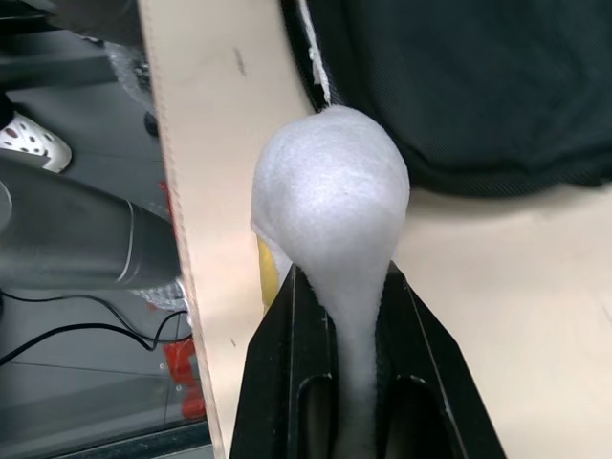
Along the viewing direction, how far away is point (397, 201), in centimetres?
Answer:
7.1 centimetres
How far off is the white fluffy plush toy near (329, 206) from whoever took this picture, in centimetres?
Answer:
6.6 centimetres
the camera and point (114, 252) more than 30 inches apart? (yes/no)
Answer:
no
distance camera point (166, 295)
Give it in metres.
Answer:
0.421 metres
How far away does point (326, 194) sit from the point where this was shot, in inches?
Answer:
2.6 inches
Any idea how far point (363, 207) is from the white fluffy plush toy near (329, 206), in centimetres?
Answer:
0.6 centimetres
